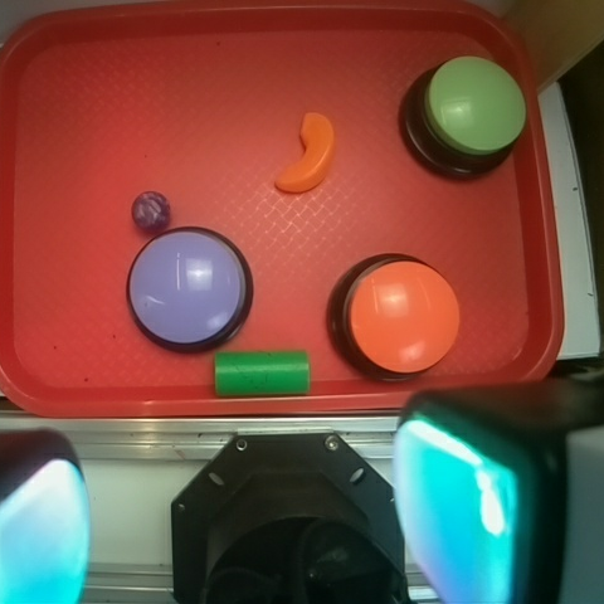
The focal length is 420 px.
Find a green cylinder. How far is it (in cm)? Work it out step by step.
Location: (262, 373)
Edge pixels: (214, 373), (310, 373)
Size in pixels = 310 - 214 = 96 px
True size ~ 6.2 cm
Distance = focal length * true size / size in pixels = 420 * 6.2 / 96 = 27.1 cm
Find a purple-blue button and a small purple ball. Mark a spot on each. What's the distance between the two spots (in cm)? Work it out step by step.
Purple-blue button: pixel (188, 288), depth ~ 26.5 cm
Small purple ball: pixel (151, 212), depth ~ 28.3 cm
Offset across the image ~ 6.0 cm
Depth offset = 28.3 - 26.5 = 1.8 cm
Total distance = sqrt(offset across the image**2 + depth offset**2) = sqrt(6.0**2 + 1.8**2) = 6.3 cm
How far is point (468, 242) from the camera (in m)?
0.302
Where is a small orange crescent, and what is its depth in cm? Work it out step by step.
Location: (310, 156)
Edge pixels: (293, 193), (327, 118)
Size in pixels = sqrt((327 - 293)**2 + (193 - 118)**2) = 82 px
True size ~ 6.0 cm
Distance = focal length * true size / size in pixels = 420 * 6.0 / 82 = 30.7 cm
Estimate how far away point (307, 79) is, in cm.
30.9
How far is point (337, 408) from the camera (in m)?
0.280
